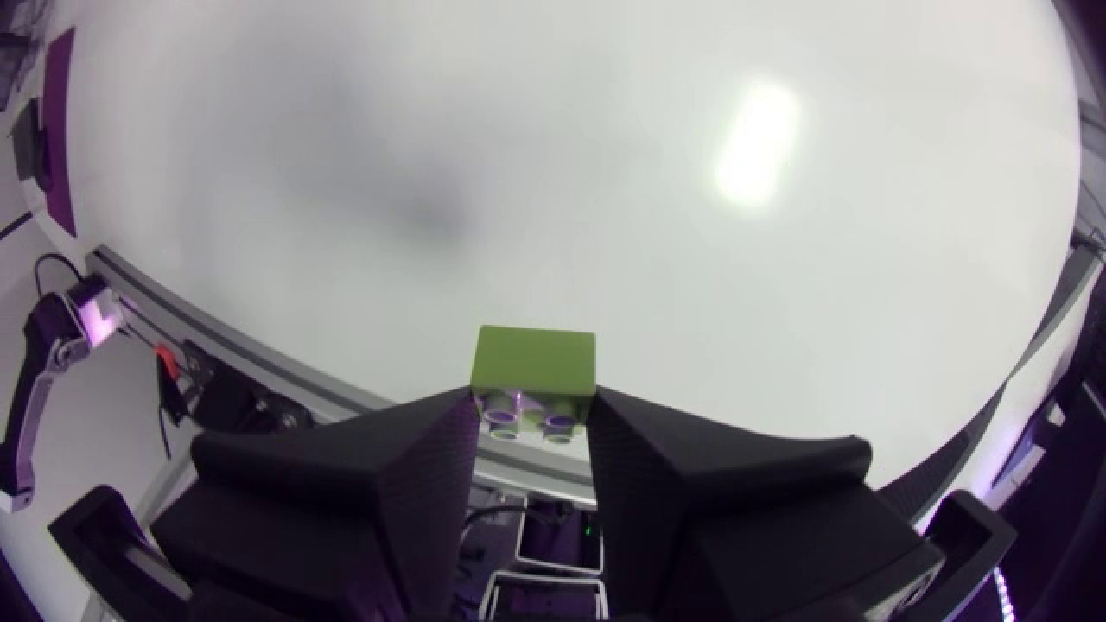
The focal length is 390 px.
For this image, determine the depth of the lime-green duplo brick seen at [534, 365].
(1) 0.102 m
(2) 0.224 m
1
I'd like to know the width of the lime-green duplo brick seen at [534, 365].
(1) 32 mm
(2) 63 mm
1
